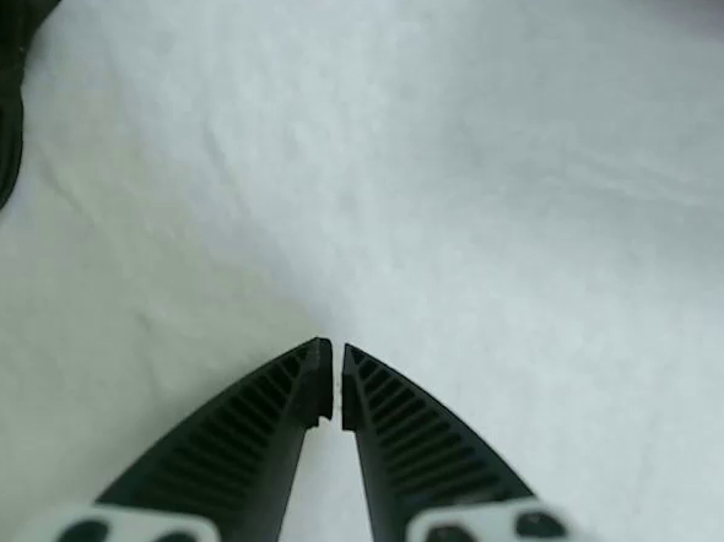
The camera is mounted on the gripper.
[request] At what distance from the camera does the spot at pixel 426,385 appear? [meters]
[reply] 0.137 m or so.
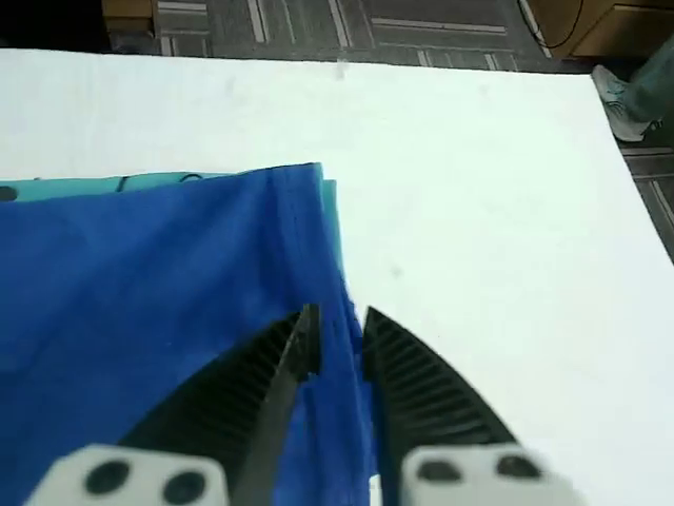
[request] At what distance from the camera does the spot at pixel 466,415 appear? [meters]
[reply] 0.091 m or so.
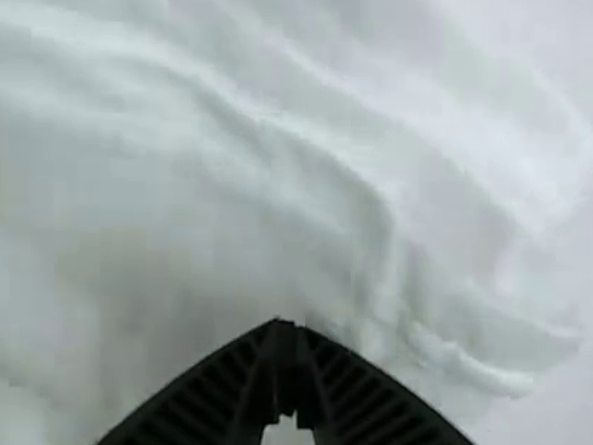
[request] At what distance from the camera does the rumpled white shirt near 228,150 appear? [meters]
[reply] 0.139 m or so.
